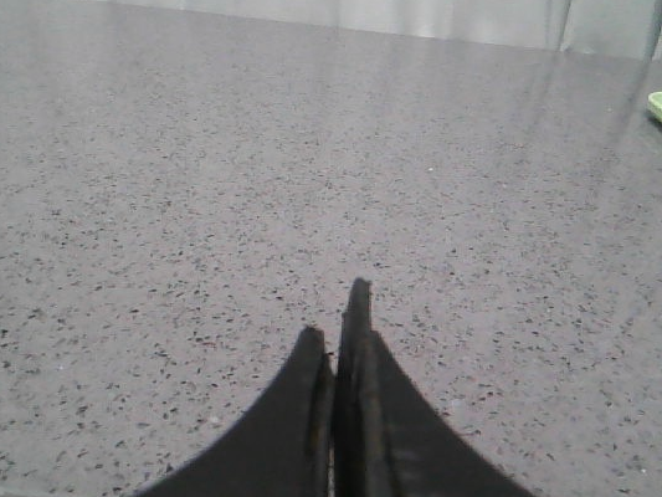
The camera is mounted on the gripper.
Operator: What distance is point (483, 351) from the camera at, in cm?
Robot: Point (483, 351) sits about 22.5 centimetres away.
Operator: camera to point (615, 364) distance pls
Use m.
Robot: I'd estimate 0.224 metres.
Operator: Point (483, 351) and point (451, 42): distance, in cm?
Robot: Around 54.9 centimetres, point to point.
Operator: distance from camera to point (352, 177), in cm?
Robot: Close to 34.9 centimetres.
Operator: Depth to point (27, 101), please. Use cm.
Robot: About 40.9 centimetres.
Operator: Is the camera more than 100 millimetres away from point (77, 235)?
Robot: Yep.
